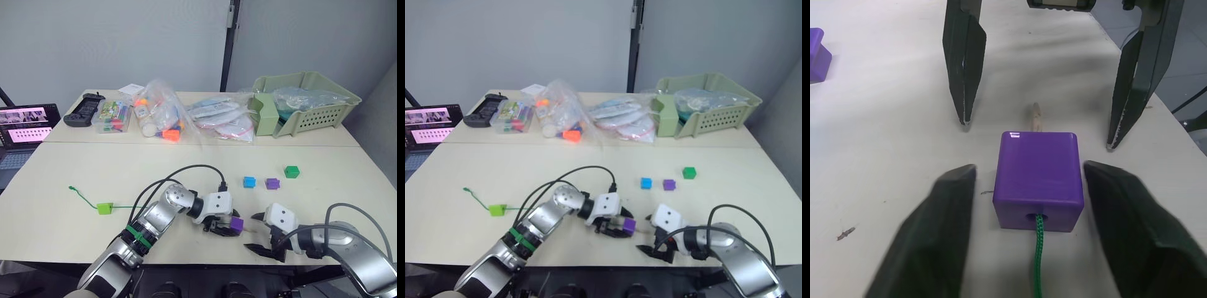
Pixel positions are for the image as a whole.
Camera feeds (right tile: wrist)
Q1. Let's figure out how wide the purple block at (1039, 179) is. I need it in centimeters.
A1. 2.9 centimeters

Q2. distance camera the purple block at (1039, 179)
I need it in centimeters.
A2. 8.0 centimeters

